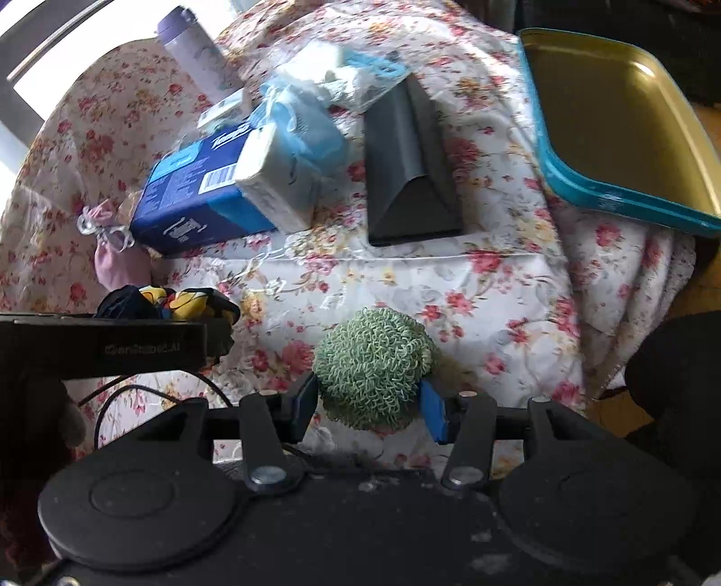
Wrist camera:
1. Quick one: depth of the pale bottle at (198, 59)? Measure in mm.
342 millimeters
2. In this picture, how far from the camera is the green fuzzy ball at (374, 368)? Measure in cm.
13.4 centimeters
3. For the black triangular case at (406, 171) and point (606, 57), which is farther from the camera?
Point (606, 57)
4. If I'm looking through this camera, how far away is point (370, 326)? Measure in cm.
14.6 centimeters
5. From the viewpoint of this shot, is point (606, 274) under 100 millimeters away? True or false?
False
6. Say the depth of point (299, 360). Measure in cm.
21.3 centimeters
